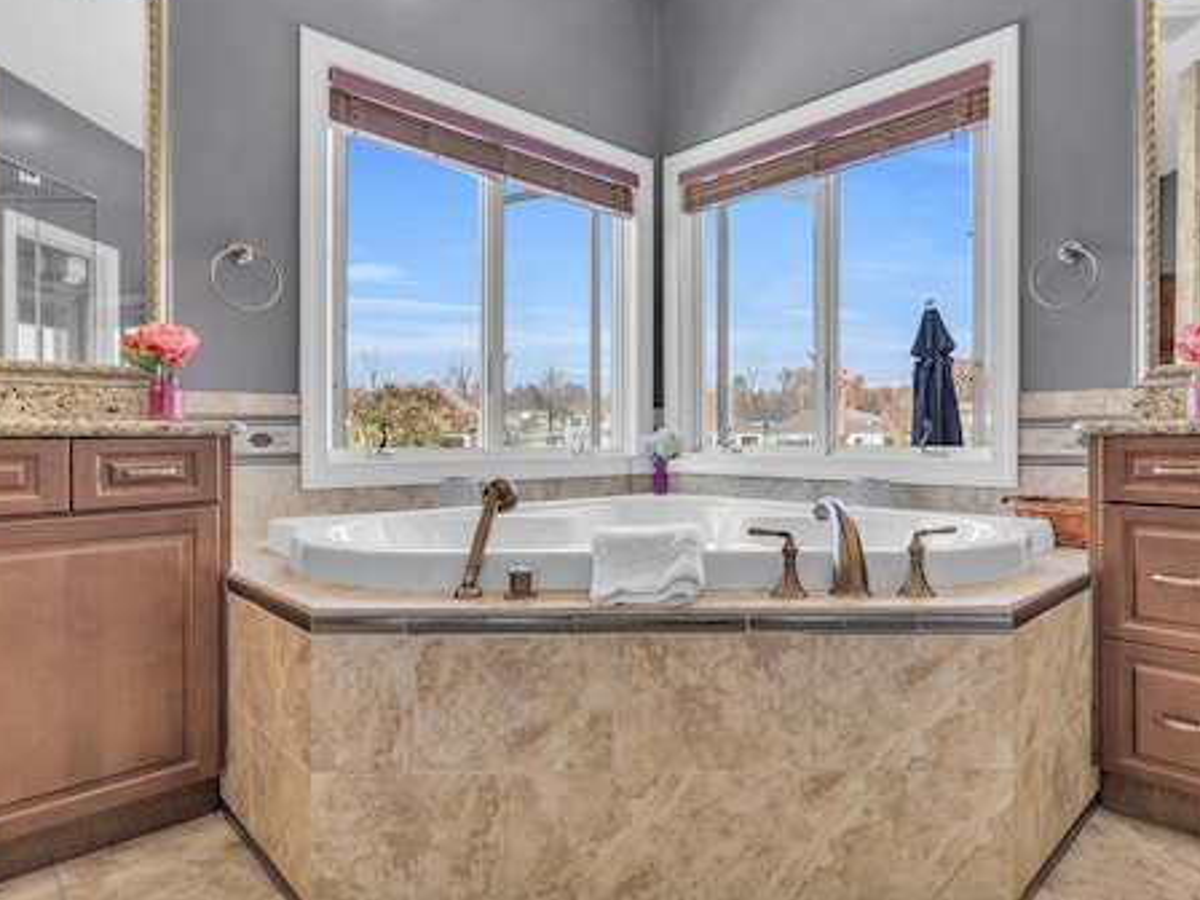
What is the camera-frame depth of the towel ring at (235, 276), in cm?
234.6
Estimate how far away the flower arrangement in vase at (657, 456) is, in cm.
324.0
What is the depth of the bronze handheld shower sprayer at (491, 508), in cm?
156.0
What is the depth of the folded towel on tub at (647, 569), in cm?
150.0
